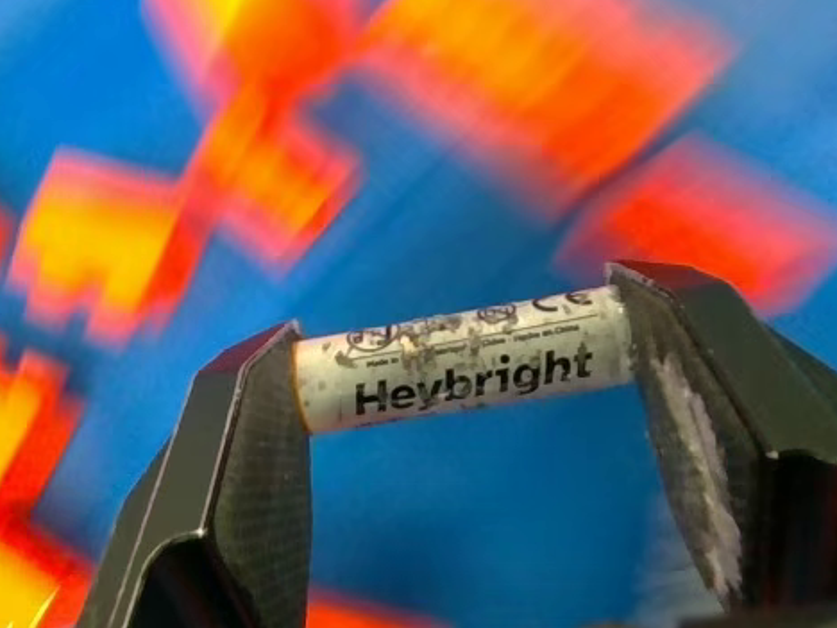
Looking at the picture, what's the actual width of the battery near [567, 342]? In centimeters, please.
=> 1.3
